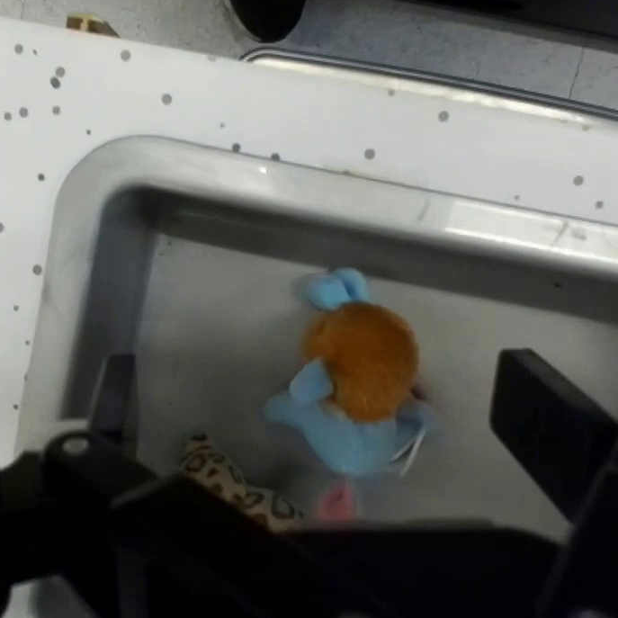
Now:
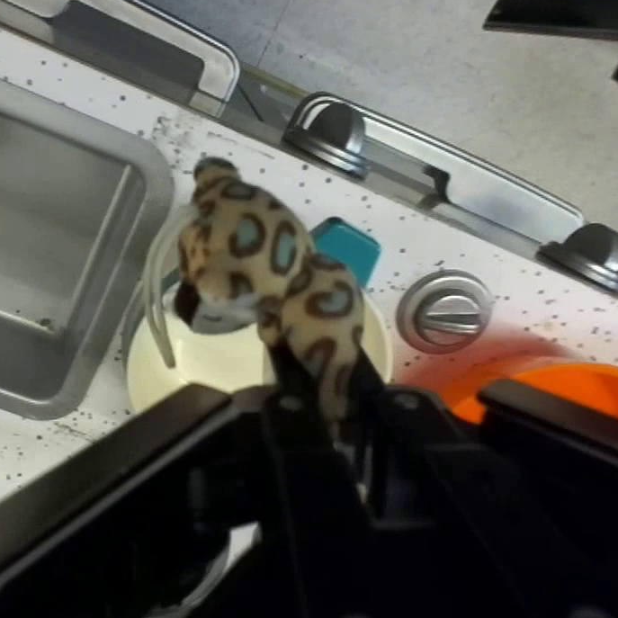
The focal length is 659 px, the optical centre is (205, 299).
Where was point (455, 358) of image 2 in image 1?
out of view
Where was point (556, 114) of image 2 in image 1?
out of view
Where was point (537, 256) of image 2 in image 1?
out of view
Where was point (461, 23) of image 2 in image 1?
out of view
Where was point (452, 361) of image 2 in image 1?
out of view
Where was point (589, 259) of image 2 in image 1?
out of view
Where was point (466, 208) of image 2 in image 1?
out of view
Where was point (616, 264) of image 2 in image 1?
out of view
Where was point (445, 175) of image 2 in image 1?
out of view
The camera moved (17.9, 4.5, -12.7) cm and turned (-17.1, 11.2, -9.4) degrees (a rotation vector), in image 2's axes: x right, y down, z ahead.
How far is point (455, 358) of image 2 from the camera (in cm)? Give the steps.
Same point in image 1: out of view, so can't triangulate
Depth ≈ 39.7 cm
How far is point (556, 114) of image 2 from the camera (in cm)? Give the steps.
Same point in image 1: out of view, so can't triangulate
Depth ≈ 90.7 cm
